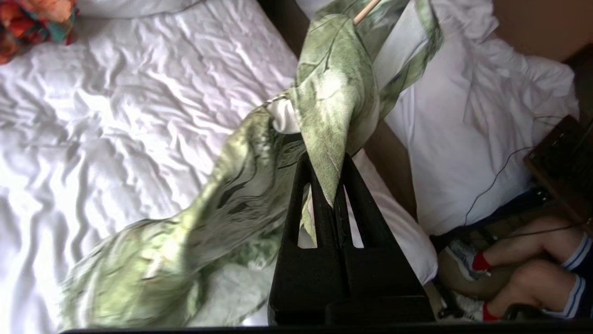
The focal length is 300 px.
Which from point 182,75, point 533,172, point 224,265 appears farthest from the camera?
point 533,172

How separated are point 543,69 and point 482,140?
2.834 feet

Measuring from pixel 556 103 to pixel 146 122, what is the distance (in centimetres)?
193.6

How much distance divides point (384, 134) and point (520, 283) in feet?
2.732

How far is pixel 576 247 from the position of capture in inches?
45.81

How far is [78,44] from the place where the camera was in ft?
2.379

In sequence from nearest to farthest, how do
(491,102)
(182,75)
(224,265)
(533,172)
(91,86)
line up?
(224,265)
(91,86)
(182,75)
(533,172)
(491,102)

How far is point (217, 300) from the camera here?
56.9 cm

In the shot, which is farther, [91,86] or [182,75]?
[182,75]

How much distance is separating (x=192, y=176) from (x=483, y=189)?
1128 mm

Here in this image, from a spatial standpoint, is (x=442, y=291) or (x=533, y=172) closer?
(x=533, y=172)

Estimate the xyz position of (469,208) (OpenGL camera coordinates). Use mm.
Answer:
(741, -154, -1267)

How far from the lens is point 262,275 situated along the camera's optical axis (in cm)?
62.2

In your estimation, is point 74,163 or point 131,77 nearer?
point 74,163

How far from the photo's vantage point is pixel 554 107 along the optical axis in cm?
152.1

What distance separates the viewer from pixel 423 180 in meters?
1.329

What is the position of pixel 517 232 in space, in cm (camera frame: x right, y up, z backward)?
(101.0, -27.4, -134.8)

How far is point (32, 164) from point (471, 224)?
155.5cm

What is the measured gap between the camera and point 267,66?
3.069 ft

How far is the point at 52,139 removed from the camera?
1.957ft

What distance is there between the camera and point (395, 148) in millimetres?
1464

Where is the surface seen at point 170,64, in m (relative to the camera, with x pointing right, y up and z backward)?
(-0.340, 0.289, -0.799)

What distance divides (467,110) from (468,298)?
90.8 cm
